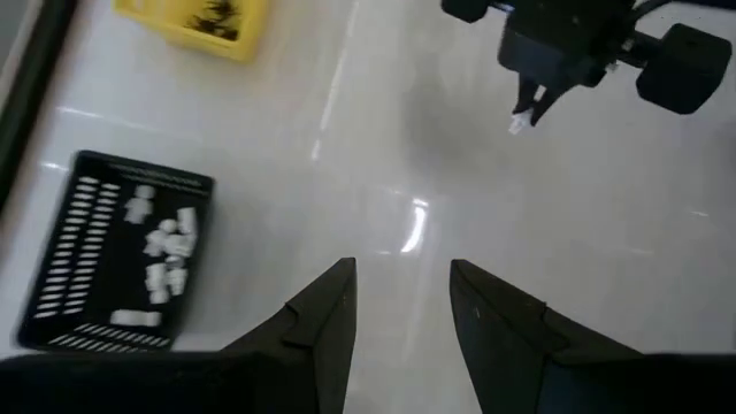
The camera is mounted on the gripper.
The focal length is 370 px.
**Question:** Where along the depth axis is point column 504, row 227, counting from the camera? Write numbers in words.
**Answer:** Thirty-seven centimetres

**Question:** Point column 127, row 145 — depth? Write numbers in words.
**Answer:** Thirty-five centimetres

**Question:** How far into the scene is point column 607, row 171, counting from the camera? Write numbers in words.
**Answer:** Thirty-nine centimetres

**Question:** Which sits closer to the camera, point column 493, row 268 or point column 520, row 367, in this frame?
**Answer:** Point column 520, row 367

**Question:** how far away is point column 136, row 28 from the camera in this shot
Write numbers in words.
**Answer:** Thirty-seven centimetres

